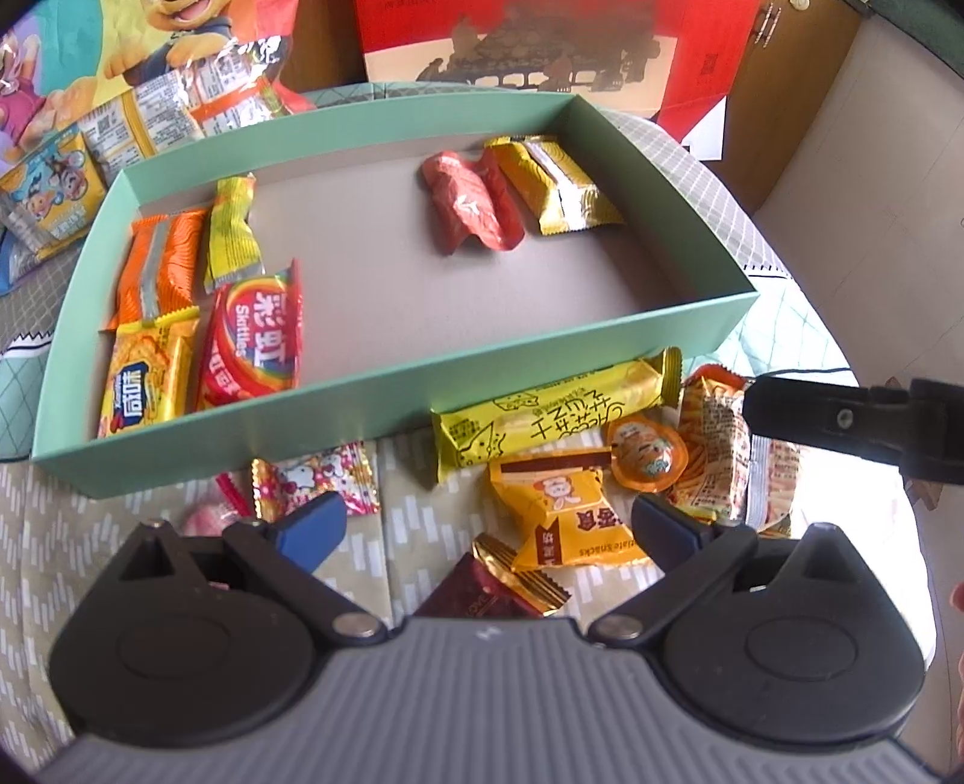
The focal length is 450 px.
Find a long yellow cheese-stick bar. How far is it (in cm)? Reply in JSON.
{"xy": [555, 417], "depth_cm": 20.4}
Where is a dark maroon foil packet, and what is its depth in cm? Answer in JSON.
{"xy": [482, 594], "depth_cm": 17.5}
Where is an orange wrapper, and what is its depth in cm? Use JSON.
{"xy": [157, 263], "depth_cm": 22.0}
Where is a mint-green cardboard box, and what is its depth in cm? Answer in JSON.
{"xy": [386, 410], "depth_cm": 18.9}
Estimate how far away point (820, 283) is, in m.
1.001
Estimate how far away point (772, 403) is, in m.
0.118
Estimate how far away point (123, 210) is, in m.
0.235
